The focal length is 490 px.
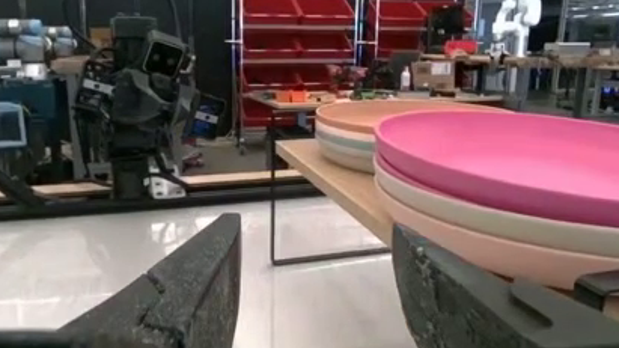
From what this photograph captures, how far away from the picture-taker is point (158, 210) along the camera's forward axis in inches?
28.28

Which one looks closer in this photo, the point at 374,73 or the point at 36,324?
the point at 36,324

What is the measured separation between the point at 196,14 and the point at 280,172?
3392 mm

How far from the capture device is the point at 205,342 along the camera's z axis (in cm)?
7.4

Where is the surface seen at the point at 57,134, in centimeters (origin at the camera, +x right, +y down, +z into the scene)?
(-138.5, -21.4, 254.6)

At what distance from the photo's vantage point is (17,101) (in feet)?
7.553

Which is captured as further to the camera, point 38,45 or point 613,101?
point 613,101

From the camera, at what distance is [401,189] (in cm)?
24.4

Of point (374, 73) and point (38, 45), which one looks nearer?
point (38, 45)

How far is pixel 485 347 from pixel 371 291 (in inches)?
17.97

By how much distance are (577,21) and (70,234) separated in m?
5.947

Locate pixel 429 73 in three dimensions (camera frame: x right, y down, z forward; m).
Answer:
(0.880, -0.751, 3.666)

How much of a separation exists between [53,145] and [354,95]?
1.919 meters

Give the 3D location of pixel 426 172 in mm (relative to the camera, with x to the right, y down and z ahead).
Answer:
(52, -1, 227)

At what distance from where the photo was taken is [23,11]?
3.344 meters

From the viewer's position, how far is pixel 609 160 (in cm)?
33.0

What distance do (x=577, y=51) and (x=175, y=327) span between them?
4101mm

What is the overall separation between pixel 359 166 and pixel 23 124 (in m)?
2.405

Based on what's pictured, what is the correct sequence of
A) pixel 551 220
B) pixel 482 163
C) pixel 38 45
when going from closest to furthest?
pixel 551 220 < pixel 482 163 < pixel 38 45

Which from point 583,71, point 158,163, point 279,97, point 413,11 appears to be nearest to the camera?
point 158,163

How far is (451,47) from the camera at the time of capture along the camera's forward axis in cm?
405.7

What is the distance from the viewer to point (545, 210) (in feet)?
0.664

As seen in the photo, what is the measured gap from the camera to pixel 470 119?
363 millimetres
